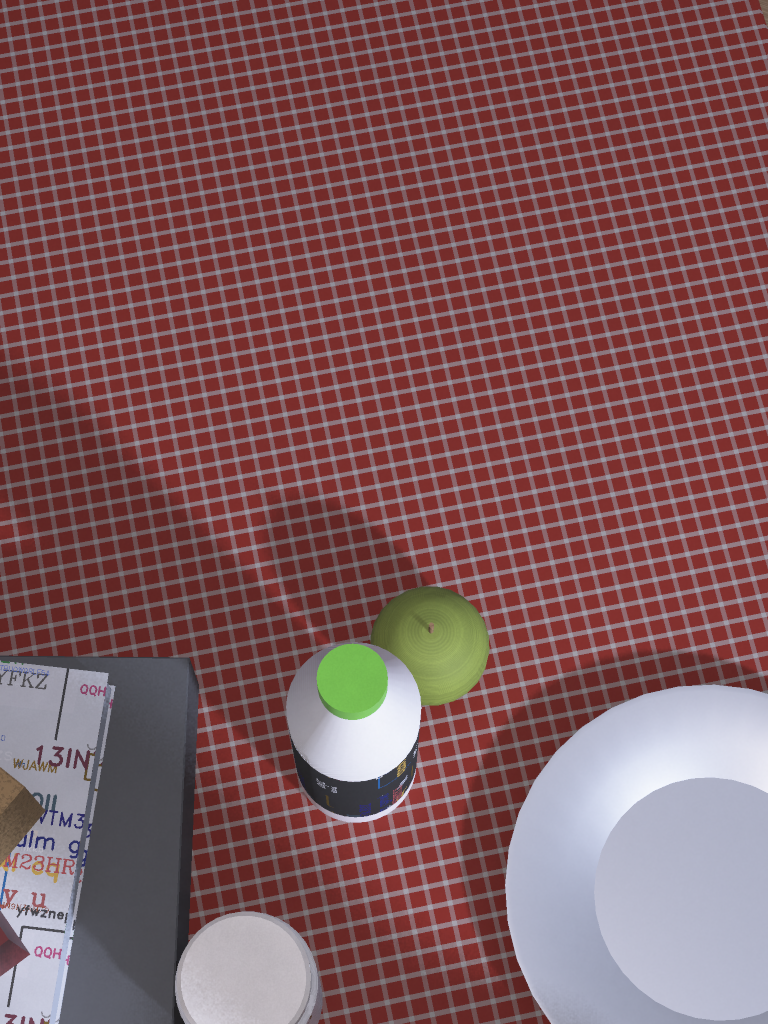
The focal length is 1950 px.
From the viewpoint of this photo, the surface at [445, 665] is 37 inches away.
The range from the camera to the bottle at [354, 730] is 33 inches.
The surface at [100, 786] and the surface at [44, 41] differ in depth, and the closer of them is the surface at [100, 786].
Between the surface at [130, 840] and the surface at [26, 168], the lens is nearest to the surface at [130, 840].
